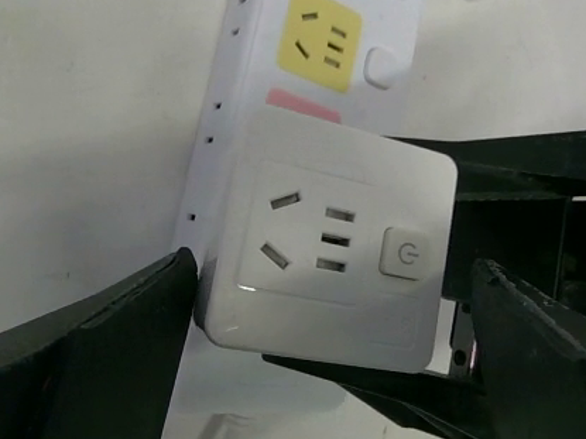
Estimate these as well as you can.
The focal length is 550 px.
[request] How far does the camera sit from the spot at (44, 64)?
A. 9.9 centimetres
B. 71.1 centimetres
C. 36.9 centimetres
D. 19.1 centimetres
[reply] D
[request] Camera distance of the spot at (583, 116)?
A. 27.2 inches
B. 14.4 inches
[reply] B
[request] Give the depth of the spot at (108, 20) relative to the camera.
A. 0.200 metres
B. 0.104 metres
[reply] A
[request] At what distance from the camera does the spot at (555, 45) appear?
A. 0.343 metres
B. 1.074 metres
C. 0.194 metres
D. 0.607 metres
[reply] A
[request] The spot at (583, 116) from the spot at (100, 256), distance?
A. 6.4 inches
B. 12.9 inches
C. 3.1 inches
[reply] B
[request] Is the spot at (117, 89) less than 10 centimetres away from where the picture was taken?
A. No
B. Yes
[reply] A
